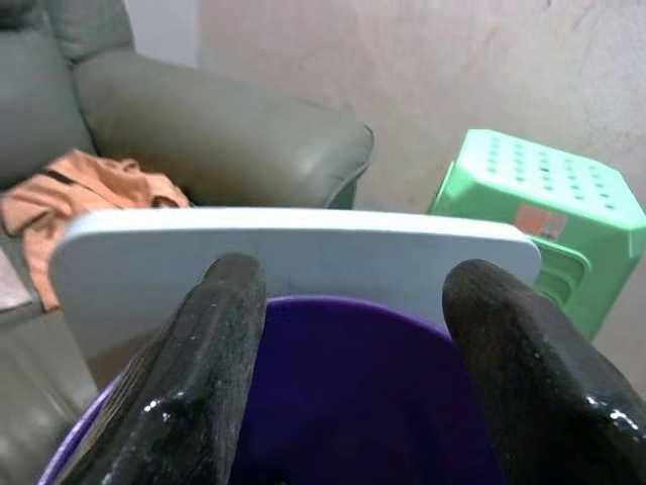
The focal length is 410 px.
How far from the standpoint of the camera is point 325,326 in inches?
12.24

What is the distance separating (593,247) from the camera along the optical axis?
531 millimetres

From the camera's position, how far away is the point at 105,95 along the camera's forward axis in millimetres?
812

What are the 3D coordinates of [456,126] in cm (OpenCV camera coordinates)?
(28.7, -25.2, 90.1)

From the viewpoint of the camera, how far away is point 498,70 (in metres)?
0.817

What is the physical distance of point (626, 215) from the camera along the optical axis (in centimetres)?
53.9

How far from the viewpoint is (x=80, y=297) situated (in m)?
0.281

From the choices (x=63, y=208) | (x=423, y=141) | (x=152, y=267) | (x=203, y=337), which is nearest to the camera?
(x=203, y=337)

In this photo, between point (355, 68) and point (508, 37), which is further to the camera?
point (355, 68)

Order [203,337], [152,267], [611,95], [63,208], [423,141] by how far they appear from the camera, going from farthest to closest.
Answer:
1. [423,141]
2. [611,95]
3. [63,208]
4. [152,267]
5. [203,337]

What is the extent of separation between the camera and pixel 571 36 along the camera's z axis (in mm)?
728

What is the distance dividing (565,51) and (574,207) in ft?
1.266

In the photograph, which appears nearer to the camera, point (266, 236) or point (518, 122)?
point (266, 236)

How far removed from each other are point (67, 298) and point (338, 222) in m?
0.196

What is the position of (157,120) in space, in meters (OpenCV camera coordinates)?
(-0.312, -0.223, 0.758)

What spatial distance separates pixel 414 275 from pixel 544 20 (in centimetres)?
67.8

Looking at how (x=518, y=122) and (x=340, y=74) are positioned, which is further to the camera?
(x=340, y=74)

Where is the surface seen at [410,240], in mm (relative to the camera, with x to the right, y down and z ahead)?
(65, 0, 316)

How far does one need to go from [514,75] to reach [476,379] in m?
0.872

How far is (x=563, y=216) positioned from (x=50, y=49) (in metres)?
0.954

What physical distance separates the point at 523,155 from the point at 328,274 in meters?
0.504

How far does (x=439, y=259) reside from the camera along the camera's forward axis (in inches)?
13.02

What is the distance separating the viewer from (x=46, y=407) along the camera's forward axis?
374mm
